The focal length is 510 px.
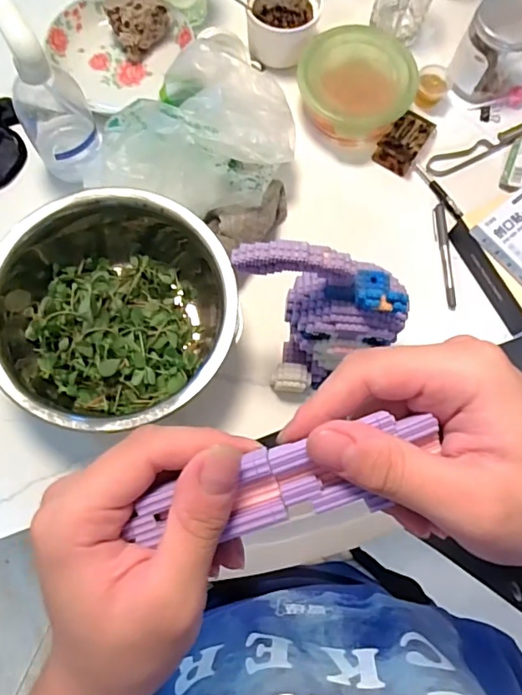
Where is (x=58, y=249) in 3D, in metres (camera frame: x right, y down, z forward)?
(-0.233, -0.113, 0.576)

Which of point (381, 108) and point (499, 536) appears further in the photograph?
point (381, 108)

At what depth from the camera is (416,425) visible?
7.61 inches

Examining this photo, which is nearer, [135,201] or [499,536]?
[499,536]

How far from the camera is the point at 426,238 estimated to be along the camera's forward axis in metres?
0.65

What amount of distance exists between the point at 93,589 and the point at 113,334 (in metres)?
0.40

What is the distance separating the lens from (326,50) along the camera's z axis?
64.6 cm

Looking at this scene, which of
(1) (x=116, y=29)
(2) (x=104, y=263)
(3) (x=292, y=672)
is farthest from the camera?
(1) (x=116, y=29)

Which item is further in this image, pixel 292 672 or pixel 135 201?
pixel 135 201

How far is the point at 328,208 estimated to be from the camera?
663 mm

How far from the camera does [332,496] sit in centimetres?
19.2

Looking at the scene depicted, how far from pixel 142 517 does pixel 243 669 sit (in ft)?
0.53

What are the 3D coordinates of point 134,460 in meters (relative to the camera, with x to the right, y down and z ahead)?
(-0.047, 0.042, 0.187)

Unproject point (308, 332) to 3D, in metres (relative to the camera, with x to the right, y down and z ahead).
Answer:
(0.046, -0.014, 0.491)

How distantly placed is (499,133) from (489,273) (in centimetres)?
22.6

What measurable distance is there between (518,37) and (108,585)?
0.72 metres

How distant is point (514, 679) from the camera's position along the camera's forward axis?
34.1 cm

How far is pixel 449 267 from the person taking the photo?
2.090 feet

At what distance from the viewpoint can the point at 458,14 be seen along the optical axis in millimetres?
763

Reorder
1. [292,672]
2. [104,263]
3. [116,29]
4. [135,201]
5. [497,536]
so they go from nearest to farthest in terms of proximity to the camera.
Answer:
[497,536], [292,672], [135,201], [104,263], [116,29]

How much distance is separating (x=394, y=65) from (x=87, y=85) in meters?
0.40

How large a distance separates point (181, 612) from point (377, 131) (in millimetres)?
653

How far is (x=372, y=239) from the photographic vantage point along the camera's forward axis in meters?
0.65
